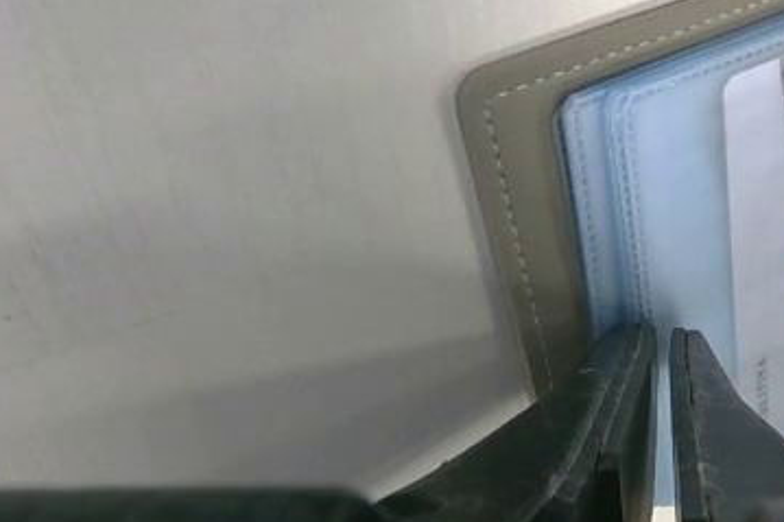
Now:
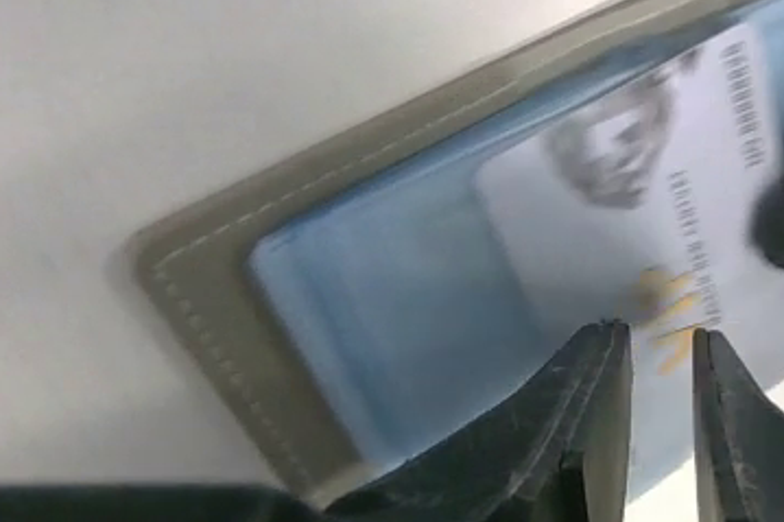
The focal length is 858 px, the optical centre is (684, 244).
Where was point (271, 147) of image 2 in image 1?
[590, 10]
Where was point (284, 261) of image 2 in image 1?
[583, 124]
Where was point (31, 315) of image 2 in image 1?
[378, 131]
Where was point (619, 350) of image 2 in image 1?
on the gripper
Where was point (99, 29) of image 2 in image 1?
out of view
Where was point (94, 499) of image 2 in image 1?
on the gripper
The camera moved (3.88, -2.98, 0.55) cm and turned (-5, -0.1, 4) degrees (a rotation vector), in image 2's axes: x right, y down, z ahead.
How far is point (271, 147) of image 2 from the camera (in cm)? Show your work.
Same point in image 1: (590, 10)
Lens distortion: small
Without the rotation = (590, 10) rotated by (5, 0.1, -4) degrees = (570, -65)
Disparity in x = 570 − 271 = 299 px
Pixels from centre = 570 − 684 = -114 px
Depth = (focal length × move right − pixels from centre × move ahead) ÷ disparity = (858 × 3.88 − (-114) × 0.55) ÷ 299 = (3329.04 − (-62.7)) ÷ 299 = 3391.74 ÷ 299 = 11.3 cm
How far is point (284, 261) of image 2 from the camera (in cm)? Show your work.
Same point in image 1: (583, 124)
Lens distortion: small
Without the rotation = (583, 124) rotated by (5, 0.1, -4) degrees = (572, 54)
Disparity in x = 572 − 284 = 288 px
Pixels from centre = 572 − 684 = -112 px
Depth = (focal length × move right − pixels from centre × move ahead) ÷ disparity = (858 × 3.88 − (-112) × 0.55) ÷ 288 = (3329.04 − (-61.6)) ÷ 288 = 3390.64 ÷ 288 = 11.8 cm
